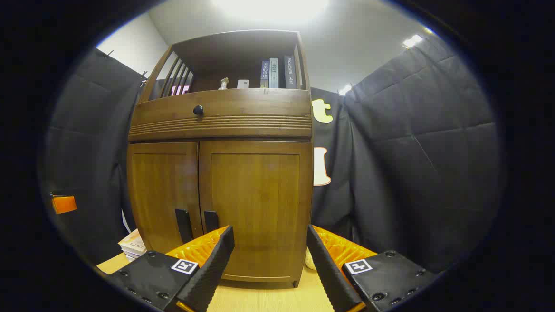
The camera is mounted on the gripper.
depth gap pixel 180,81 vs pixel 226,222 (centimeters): 28
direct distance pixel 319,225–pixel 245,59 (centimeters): 132
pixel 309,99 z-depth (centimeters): 38
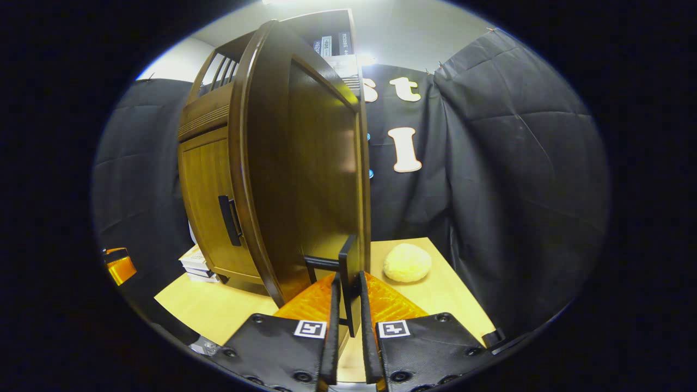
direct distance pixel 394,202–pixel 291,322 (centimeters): 100
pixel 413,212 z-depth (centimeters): 103
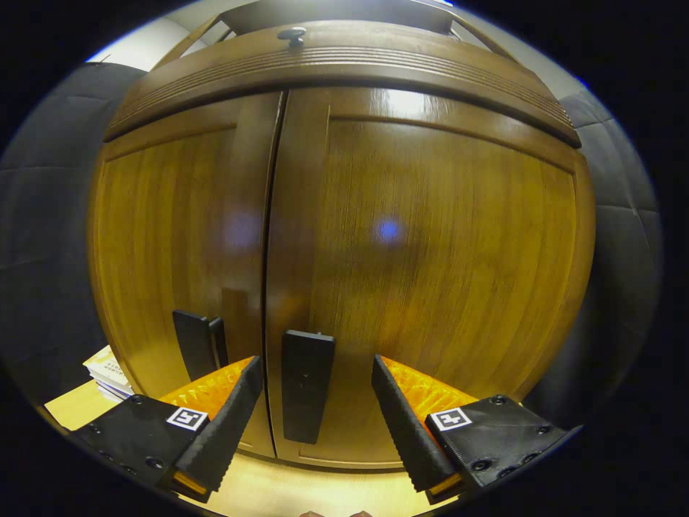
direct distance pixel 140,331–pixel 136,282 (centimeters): 8
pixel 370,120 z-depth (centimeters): 12
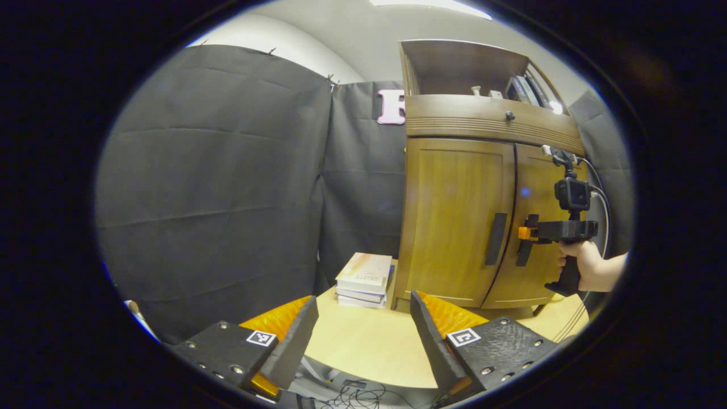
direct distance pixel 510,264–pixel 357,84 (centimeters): 170
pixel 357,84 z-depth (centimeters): 122
